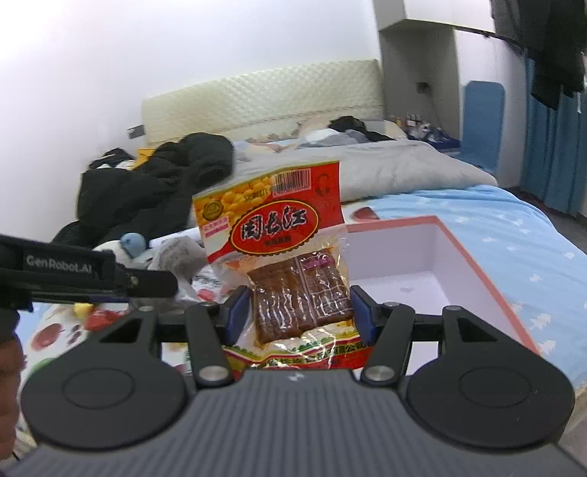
viewer distance to the red dried-tofu packet at [283, 251] - 0.5 feet.
pixel [256, 102] depth from viewpoint - 6.0 feet.
pixel [175, 164] observed depth - 3.1 feet.
pixel [99, 52]–the red dried-tofu packet at [283, 251] distance - 8.7 feet.
